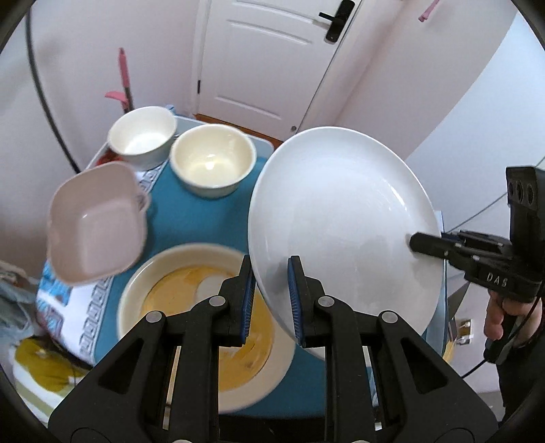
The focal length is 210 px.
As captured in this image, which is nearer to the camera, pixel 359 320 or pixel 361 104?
pixel 359 320

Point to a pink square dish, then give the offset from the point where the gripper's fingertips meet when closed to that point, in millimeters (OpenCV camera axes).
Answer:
(95,222), offset (-268, -19, 104)

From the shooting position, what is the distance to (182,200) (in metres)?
0.298

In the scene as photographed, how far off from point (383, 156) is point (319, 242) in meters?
0.096

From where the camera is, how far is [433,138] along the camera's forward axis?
0.370m

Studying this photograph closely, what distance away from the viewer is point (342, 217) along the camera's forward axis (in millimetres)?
157

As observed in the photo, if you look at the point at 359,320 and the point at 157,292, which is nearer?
the point at 359,320

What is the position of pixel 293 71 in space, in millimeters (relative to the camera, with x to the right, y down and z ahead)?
(128, -797, 996)

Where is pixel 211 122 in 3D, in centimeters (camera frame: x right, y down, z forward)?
(-44.5, -66.3, 140.9)

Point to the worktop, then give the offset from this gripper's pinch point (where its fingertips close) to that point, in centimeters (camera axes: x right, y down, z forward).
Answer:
(211,222), offset (-8.7, -1.9, 16.6)

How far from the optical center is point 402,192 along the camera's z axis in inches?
6.43

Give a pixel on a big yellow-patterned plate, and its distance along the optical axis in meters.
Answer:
(176, 289), 0.230 meters

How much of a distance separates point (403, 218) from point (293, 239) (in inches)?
4.21

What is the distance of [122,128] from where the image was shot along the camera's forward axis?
269 mm

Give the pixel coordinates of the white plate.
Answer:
(340,218)

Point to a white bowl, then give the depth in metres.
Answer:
(142,136), 0.296 metres

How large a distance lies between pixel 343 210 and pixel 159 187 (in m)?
0.274

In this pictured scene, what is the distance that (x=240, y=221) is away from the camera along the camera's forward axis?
0.310 meters

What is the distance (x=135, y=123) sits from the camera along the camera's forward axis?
281mm

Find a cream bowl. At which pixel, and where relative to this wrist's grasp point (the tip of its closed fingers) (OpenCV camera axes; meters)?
(213,160), offset (-0.095, -0.119, 0.198)

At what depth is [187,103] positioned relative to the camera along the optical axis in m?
1.250

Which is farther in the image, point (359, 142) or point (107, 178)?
point (107, 178)

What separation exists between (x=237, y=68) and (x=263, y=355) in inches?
53.07
